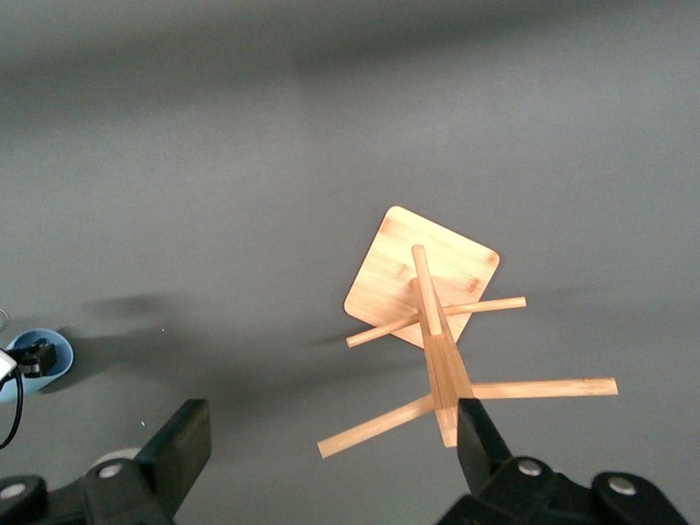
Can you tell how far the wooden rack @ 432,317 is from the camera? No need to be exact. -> About 0.35 m
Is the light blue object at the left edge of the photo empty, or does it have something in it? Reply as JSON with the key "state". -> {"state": "has something in it"}
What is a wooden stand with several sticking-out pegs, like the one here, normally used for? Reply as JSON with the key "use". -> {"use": "hanging items such as mugs"}
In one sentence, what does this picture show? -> A wooden rack with several pegs and a flat square base is on a plain grey surface, with black gripper parts along the bottom and a light blue cup-like object at the left edge.
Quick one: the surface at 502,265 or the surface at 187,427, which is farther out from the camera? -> The surface at 502,265
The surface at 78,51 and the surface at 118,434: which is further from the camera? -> The surface at 118,434
